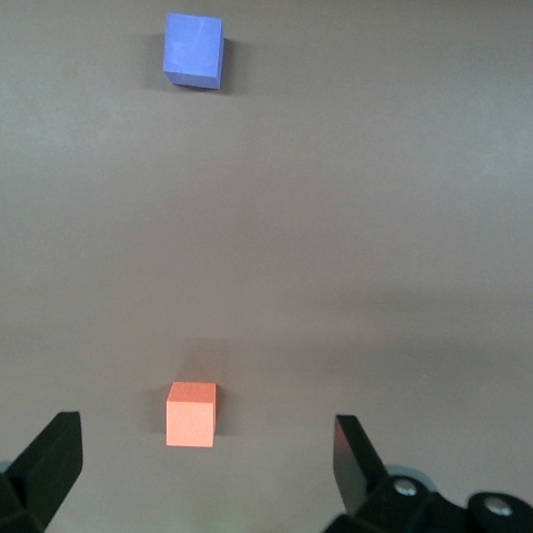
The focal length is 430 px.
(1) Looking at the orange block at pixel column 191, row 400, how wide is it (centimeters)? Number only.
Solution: 6.0
